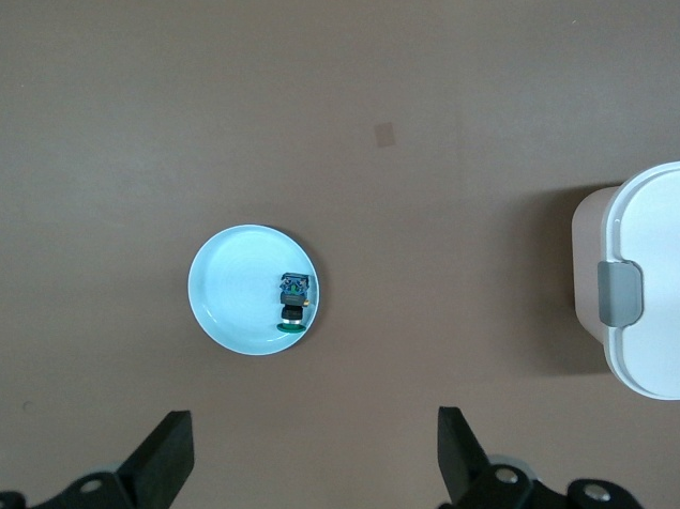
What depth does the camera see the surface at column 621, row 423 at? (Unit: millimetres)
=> Approx. 567 mm
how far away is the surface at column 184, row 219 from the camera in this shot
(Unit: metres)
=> Approx. 0.589 m
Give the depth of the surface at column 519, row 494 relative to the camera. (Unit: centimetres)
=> Approx. 9.5 cm
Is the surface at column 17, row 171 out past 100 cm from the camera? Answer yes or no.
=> No
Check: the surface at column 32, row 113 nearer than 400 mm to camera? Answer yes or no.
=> No
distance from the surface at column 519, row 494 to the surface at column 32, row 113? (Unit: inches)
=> Approx. 28.9 in
